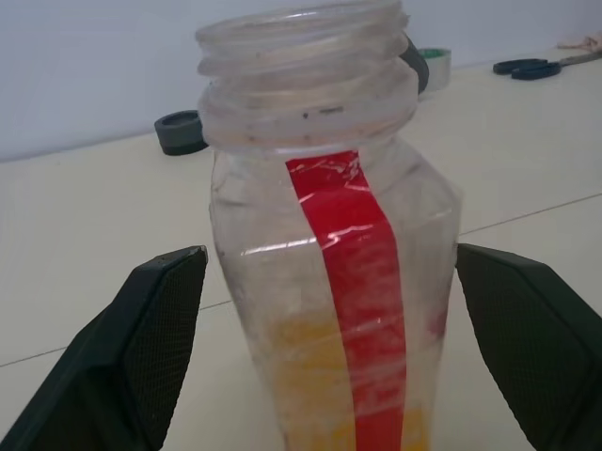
What is the Euclidean distance between point (182, 329) and point (501, 383)?
(A) 46 mm
(B) 69 mm
(B) 69 mm
What is the depth value of point (31, 358)?
(A) 2086 mm
(B) 210 mm
(C) 451 mm
(D) 971 mm
(B) 210 mm
Is point (501, 383) nearer than 200 mm to the camera or not?
(A) No
(B) Yes
(B) Yes
How far from point (31, 358) is point (143, 344)?
(A) 399 mm
(B) 202 mm
(C) 102 mm
(B) 202 mm
Is point (145, 286) nearer than 40 mm to the camera or not?
(A) Yes
(B) No
(B) No
What's the range from the camera to point (568, 307)?
(A) 20 mm
(B) 65 mm
(C) 117 mm
(D) 36 mm
(B) 65 mm
Quick one: depth of point (143, 344)?
(A) 36 mm
(B) 63 mm
(B) 63 mm
What is the distance between point (145, 286) and point (568, 307), measured point to point?
(A) 77 mm
(B) 48 mm
(A) 77 mm
